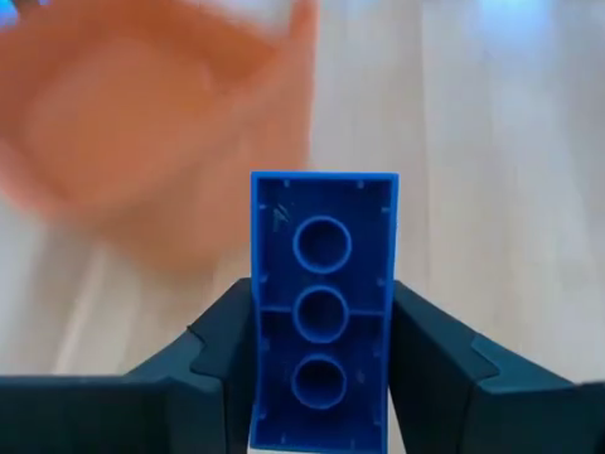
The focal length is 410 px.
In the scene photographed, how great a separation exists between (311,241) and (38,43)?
0.368 meters

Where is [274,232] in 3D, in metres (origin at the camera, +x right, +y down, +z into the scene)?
(-0.007, 0.001, 0.093)

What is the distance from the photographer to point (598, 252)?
28.4 cm

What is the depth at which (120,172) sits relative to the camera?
0.331 meters

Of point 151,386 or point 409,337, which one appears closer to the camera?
point 151,386

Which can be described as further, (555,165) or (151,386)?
(555,165)

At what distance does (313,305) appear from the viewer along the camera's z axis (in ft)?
0.304

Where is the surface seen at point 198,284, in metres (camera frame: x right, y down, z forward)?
(-0.075, 0.041, 0.291)

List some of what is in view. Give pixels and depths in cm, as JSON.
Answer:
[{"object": "blue block", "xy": [325, 309], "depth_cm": 9.2}]

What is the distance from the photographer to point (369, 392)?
3.59 inches

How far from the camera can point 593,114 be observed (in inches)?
12.48

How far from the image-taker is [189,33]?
1.103 feet

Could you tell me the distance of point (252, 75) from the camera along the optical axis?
314 mm

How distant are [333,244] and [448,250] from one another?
0.724ft

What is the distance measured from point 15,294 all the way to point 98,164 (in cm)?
12.0

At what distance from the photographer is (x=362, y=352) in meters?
0.091

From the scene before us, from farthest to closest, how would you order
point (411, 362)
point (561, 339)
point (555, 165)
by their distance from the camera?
point (555, 165) → point (561, 339) → point (411, 362)

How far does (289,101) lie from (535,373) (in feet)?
0.579
